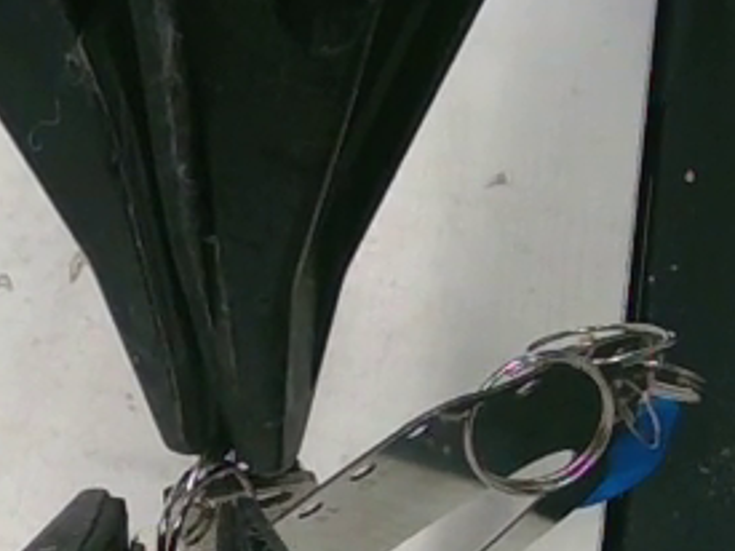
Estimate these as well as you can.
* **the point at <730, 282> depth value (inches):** 12.7
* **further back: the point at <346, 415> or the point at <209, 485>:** point at <346, 415>
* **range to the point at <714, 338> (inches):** 12.5
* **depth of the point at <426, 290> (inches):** 12.9
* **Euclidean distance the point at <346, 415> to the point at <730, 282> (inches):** 4.2
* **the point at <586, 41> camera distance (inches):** 14.3
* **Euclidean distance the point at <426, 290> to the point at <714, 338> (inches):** 3.0
